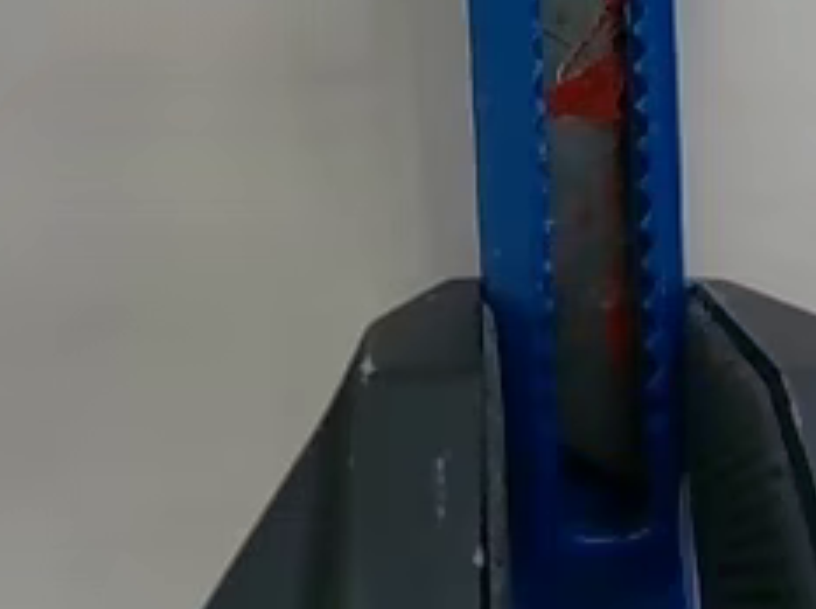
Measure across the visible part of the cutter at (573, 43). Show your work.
Physical span: about 1.5 cm
Edge pixels: (469, 48), (672, 40)
Span in the image = sqrt((672 - 469)^2 + (48 - 40)^2) = 203 px
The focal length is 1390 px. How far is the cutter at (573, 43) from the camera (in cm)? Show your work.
Depth = focal length * physical span / span in the image = 1390 * 1.5 / 203 = 10.3 cm
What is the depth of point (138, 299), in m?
0.105
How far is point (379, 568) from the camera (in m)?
0.067
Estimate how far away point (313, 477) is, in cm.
7.3
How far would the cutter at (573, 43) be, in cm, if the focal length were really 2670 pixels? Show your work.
Depth = focal length * physical span / span in the image = 2670 * 1.5 / 203 = 19.7 cm
